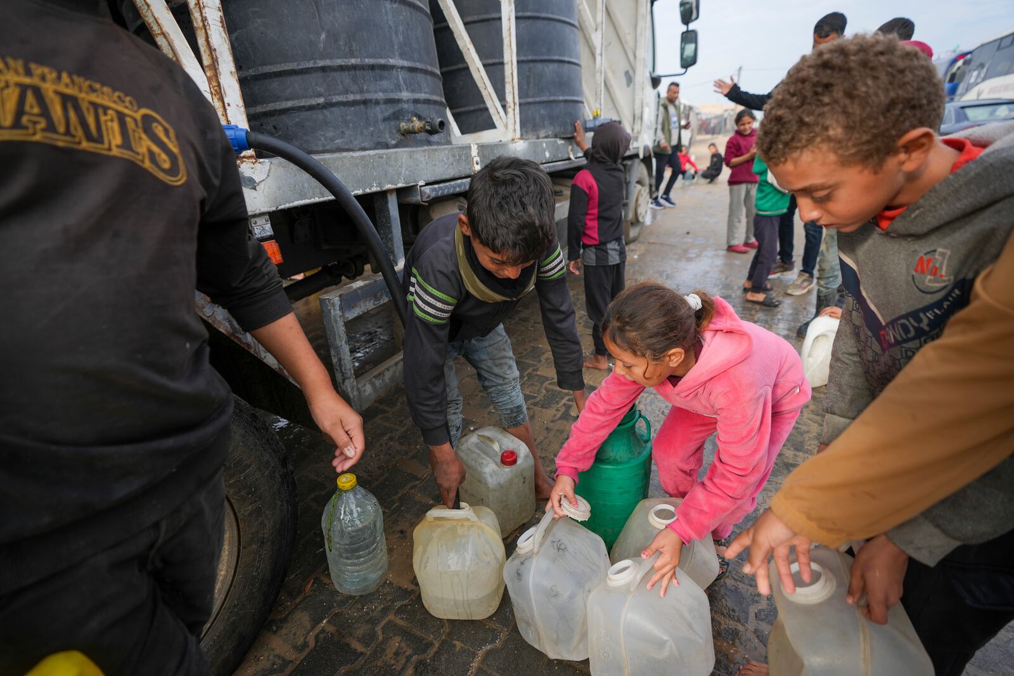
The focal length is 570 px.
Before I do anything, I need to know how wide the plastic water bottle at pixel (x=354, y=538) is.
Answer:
about 16cm
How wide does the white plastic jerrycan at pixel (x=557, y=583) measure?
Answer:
about 21cm
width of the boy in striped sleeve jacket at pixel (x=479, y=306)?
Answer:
about 43cm
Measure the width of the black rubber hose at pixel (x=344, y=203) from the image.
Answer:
about 4cm
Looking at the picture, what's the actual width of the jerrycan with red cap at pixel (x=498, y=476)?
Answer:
about 24cm
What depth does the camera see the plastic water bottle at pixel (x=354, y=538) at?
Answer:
about 152cm
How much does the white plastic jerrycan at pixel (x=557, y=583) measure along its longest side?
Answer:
about 35cm
